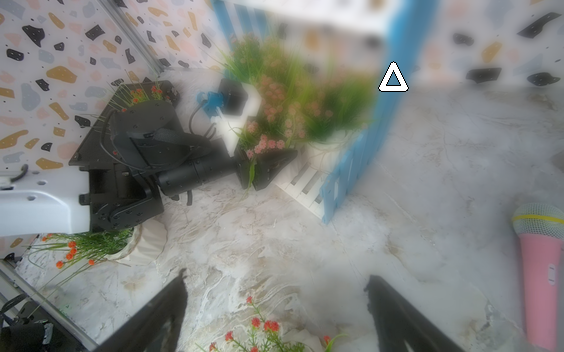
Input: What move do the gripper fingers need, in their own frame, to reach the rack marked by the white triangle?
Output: 5.0 inches to the right, then 3.2 inches up, then 7.1 inches forward
